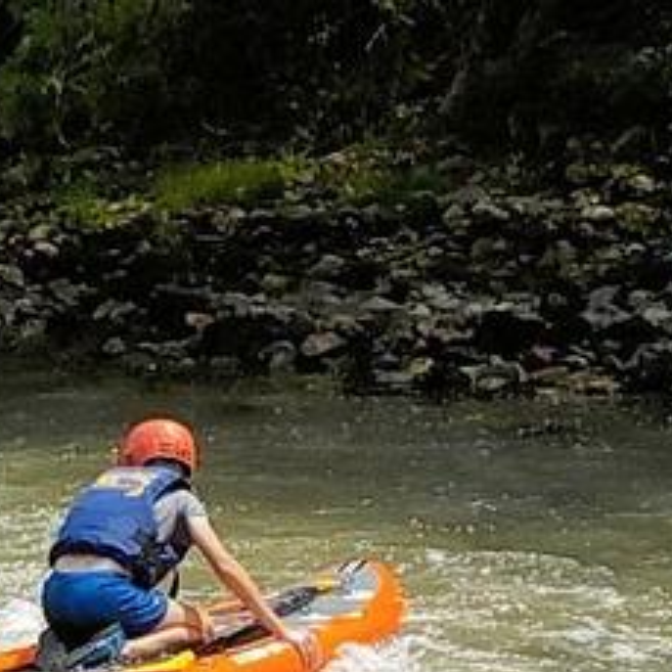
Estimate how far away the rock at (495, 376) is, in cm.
1248.4
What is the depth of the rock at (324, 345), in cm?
1335.9
